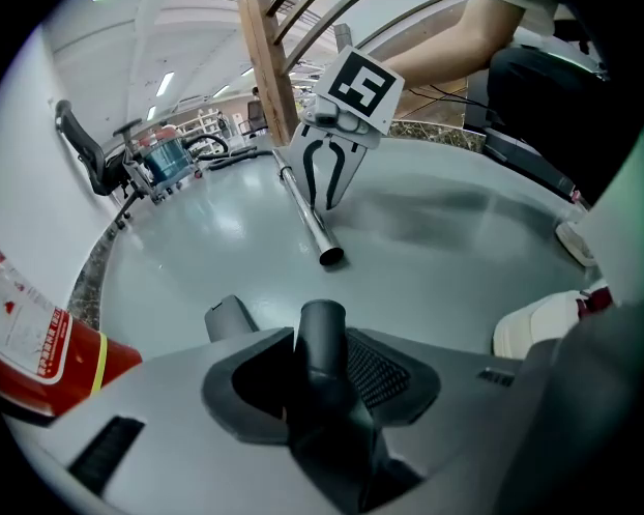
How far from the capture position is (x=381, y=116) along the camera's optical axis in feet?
0.41

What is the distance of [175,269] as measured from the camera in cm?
23.2

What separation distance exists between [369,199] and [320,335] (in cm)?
27.0

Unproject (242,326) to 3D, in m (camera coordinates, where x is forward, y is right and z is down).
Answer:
(0.121, -0.069, 0.061)

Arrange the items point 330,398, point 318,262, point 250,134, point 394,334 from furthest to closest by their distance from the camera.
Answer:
point 250,134 > point 318,262 > point 394,334 > point 330,398

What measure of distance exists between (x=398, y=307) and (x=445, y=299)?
5.8 centimetres

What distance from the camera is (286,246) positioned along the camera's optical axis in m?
0.23

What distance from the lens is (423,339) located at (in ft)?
0.40

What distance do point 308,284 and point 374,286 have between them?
0.08 metres

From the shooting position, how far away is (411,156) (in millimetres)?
451

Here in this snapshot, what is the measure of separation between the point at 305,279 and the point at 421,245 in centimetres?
16.6

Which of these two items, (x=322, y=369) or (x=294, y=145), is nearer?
(x=322, y=369)

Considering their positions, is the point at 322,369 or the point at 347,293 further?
the point at 347,293

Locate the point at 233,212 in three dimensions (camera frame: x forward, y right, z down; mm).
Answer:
(339, -213, -107)

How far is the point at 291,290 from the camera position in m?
0.18

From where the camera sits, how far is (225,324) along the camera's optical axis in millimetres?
121

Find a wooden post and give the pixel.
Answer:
(263, 66)

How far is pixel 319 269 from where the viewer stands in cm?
19.4
